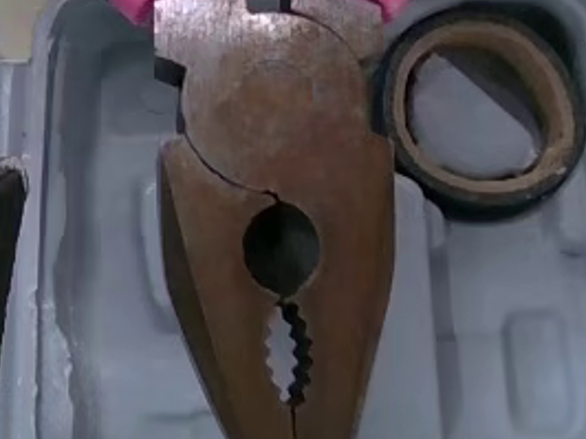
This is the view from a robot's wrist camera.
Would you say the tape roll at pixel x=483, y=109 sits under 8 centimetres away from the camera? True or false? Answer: false
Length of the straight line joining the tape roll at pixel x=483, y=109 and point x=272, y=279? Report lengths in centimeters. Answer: 9.9 centimetres
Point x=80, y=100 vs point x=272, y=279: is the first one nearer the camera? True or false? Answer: false
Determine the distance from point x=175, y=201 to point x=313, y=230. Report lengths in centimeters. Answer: 1.5 centimetres
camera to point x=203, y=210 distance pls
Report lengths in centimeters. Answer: 9.3 centimetres
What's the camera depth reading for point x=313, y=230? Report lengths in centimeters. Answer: 9.6 centimetres
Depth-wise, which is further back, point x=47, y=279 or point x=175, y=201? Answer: point x=47, y=279
